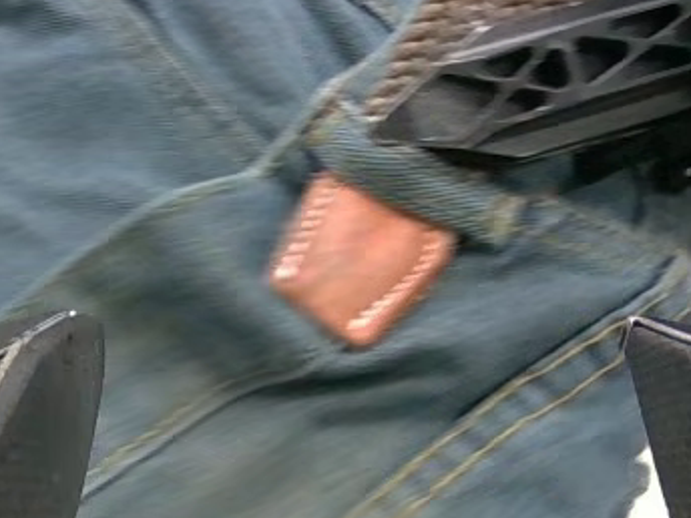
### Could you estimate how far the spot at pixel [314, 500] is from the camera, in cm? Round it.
I'd say 18 centimeters.

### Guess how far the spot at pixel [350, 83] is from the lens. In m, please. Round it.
Looks like 0.20 meters.

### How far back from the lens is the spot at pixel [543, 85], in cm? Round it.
It's about 18 centimeters away.

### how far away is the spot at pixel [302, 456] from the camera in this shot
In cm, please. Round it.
It's about 19 centimeters away.

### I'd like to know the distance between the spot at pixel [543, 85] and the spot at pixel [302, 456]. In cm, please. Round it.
Best guess: 10 centimeters.

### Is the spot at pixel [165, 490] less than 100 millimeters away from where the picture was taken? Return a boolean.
False

